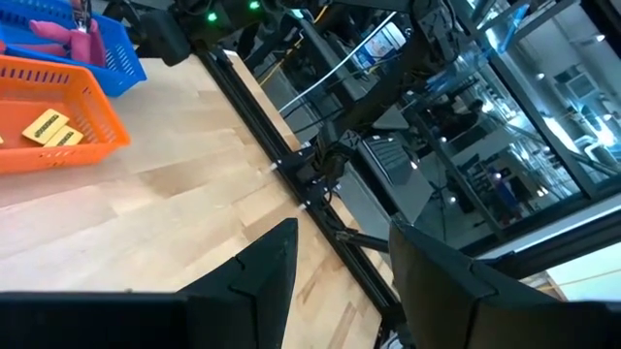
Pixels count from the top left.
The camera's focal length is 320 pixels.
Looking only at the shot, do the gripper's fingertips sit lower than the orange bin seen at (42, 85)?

Yes.

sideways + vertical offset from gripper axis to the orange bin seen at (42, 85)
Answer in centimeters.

It's 32.3 centimeters to the left and 3.3 centimeters up.

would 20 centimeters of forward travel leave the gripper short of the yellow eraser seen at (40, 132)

Yes

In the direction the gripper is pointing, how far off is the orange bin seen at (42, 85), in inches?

Roughly 10.8 inches ahead of the tips.

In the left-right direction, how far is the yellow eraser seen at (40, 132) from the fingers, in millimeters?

Roughly 311 millimeters to the left.

